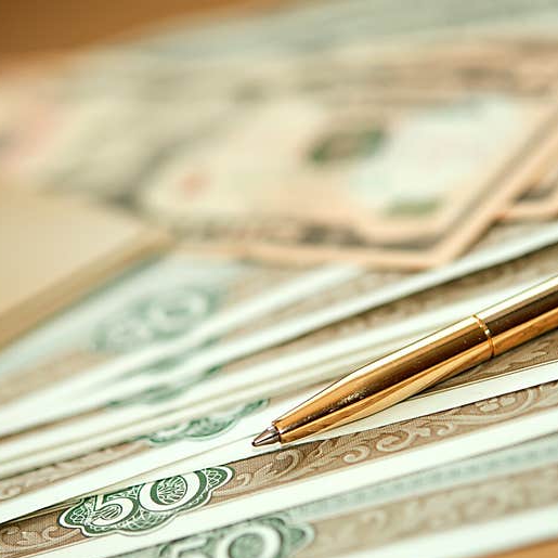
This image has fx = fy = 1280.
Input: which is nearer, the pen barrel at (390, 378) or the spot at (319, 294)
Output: the pen barrel at (390, 378)
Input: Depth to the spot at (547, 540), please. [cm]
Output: 19.4 cm
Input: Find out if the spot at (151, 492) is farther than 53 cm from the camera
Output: no
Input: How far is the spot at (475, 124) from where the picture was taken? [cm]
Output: 28.3 cm
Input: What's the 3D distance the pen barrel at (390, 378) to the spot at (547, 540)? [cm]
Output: 3.7 cm
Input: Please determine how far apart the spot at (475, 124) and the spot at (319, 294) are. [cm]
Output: 6.0 cm
